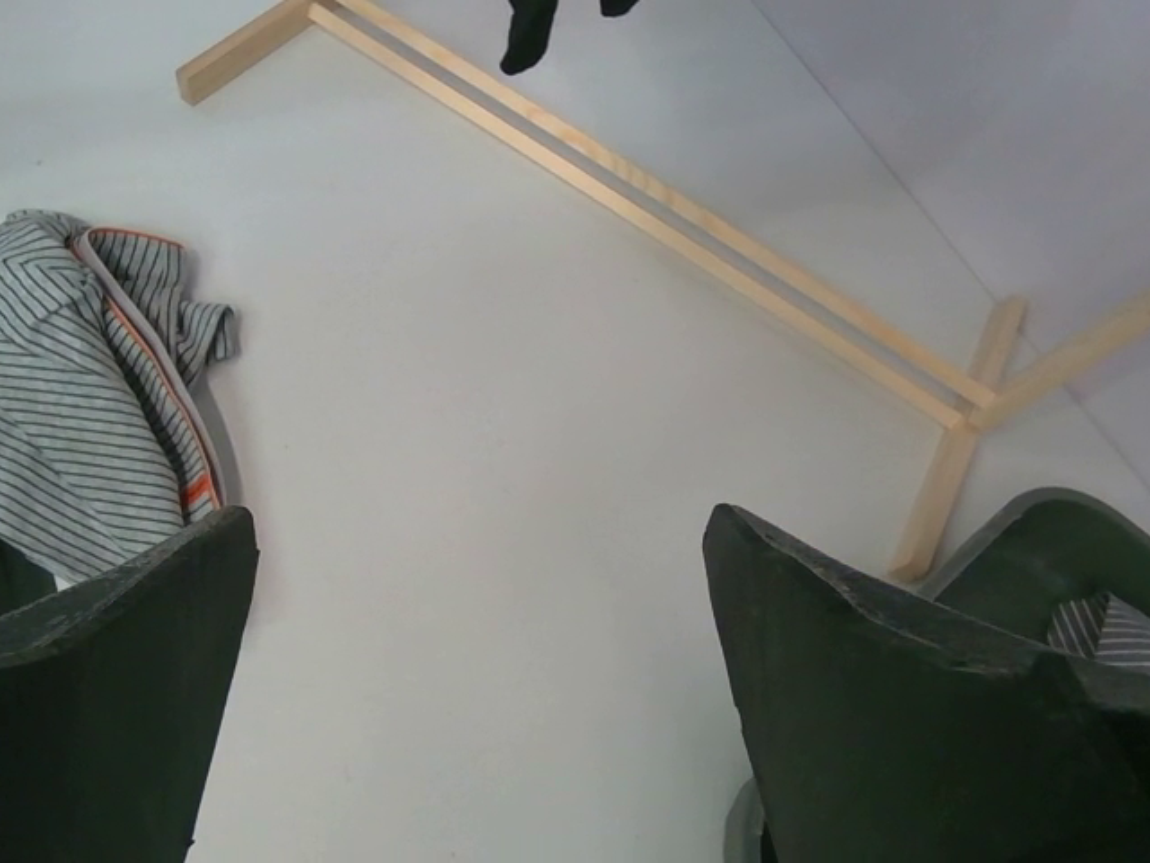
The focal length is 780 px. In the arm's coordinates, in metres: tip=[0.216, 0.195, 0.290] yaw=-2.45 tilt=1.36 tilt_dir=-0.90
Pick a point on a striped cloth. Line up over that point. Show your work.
Striped cloth: at (61, 448)
Where the gripper would land: (408, 707)
Offset right in the picture: about -0.190 m
Offset up in the picture: about 0.121 m
Picture right, in the arm's axes = (cos(yaw), sin(yaw)) = (cos(-2.45), sin(-2.45)) = (-0.770, -0.638)
Picture up, in the arm's axes = (-sin(yaw), cos(yaw)) = (0.638, -0.770)
Move = offset right * picture right + offset up * picture up = -0.190 * (-0.770, -0.638) + 0.121 * (0.638, -0.770) = (0.223, 0.028) m
Target = tip + move = (0.216, 0.195) + (0.223, 0.028) = (0.439, 0.223) m
Length of the move = sqrt(0.223^2 + 0.028^2) = 0.225 m
Lined up already (within 0.02 m)? 0.225 >= 0.02, so no
